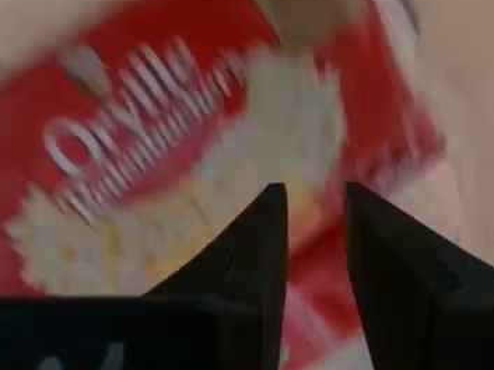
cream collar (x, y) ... not found
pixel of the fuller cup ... not found
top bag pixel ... x=154, y=161
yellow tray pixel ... not visible
